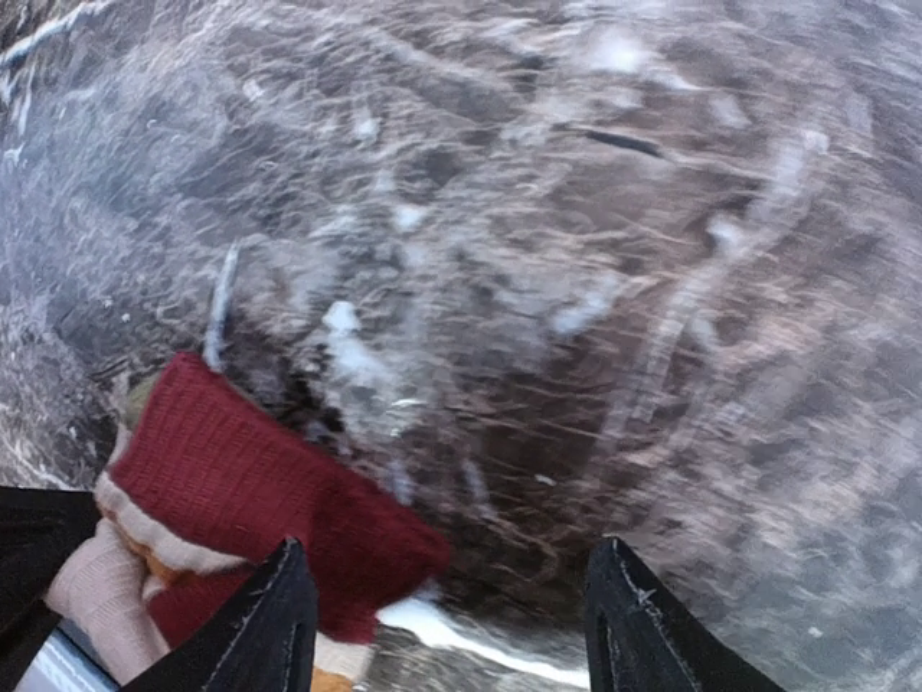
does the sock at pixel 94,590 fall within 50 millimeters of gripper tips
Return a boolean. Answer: false
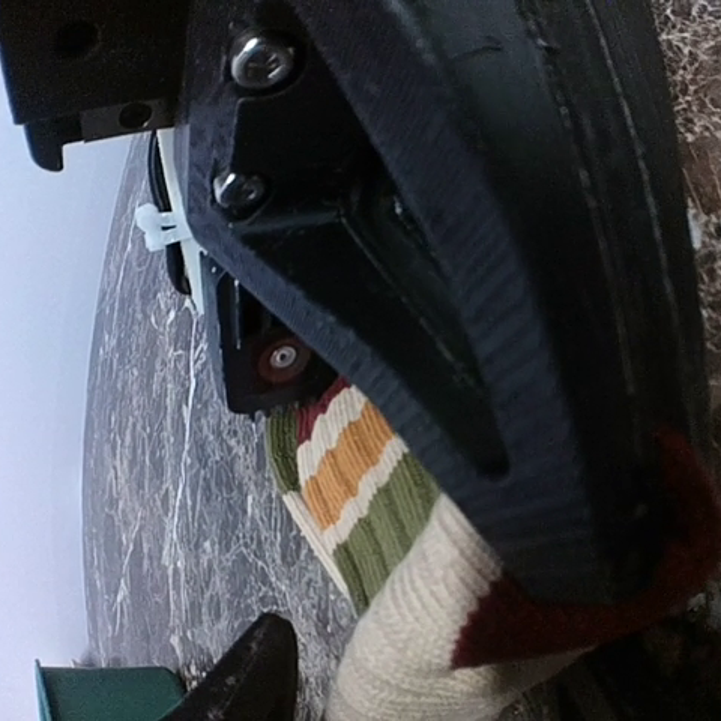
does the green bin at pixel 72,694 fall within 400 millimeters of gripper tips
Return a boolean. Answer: true
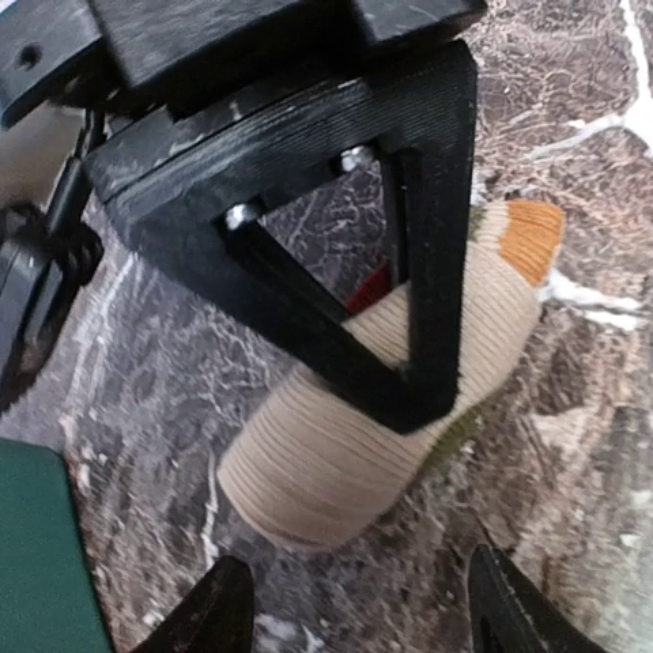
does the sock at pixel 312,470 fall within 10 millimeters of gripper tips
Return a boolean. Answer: false
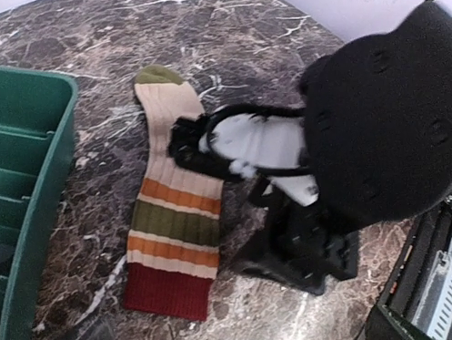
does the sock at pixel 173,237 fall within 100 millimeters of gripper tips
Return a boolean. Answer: false
